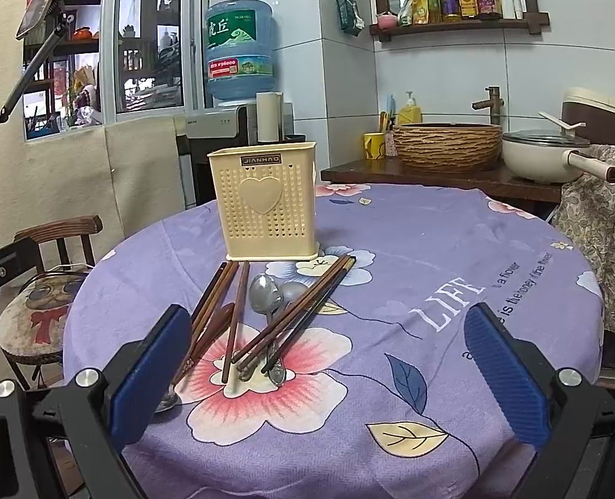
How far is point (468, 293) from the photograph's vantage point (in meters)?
0.335

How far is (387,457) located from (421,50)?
146.6cm

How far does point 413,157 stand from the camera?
100.3 cm

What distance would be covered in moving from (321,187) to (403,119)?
2.171ft

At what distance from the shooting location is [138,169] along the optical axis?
1.127 metres

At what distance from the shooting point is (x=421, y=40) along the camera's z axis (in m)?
1.175

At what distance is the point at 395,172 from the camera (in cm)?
102.0

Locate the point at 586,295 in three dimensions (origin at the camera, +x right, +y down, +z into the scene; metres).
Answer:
(0.314, 0.064, 0.287)

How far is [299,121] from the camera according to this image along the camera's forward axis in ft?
4.028

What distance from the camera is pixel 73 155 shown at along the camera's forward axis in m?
0.914

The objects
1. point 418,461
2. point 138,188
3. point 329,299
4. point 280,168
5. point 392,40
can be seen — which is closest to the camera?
point 418,461

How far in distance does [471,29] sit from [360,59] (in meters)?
0.496

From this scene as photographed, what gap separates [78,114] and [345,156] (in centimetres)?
108.8

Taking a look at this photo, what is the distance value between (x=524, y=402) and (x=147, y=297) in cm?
41.6

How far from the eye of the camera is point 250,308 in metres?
0.365

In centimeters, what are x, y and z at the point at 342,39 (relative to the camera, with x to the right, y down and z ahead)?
(12.8, -81.3, 112.7)

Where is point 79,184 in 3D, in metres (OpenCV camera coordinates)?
(-0.788, -0.195, 0.955)

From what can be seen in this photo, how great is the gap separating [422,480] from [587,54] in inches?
56.05

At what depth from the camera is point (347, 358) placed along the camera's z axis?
0.272 metres

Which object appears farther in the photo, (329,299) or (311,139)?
(311,139)

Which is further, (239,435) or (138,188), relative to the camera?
(138,188)

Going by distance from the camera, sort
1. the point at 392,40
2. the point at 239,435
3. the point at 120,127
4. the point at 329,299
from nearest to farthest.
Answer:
1. the point at 239,435
2. the point at 329,299
3. the point at 120,127
4. the point at 392,40

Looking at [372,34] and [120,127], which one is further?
[372,34]
